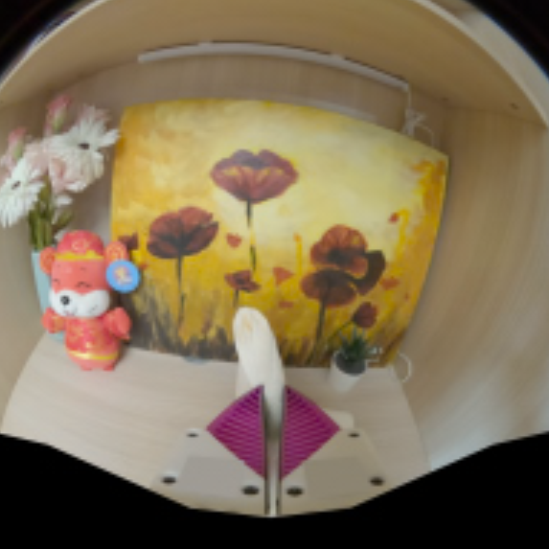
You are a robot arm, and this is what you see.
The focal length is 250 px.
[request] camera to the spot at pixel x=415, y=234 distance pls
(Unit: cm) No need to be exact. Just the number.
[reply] 33
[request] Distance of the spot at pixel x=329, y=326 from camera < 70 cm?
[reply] yes
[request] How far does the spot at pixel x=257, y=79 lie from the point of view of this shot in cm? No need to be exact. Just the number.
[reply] 27
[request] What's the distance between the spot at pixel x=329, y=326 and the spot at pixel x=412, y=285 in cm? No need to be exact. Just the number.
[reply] 15
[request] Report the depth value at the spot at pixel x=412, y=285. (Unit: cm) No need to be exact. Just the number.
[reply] 36
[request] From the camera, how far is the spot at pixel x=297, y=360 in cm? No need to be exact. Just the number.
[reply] 40
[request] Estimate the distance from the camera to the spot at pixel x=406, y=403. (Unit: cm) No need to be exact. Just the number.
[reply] 35
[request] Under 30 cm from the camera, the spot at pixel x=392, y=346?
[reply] no
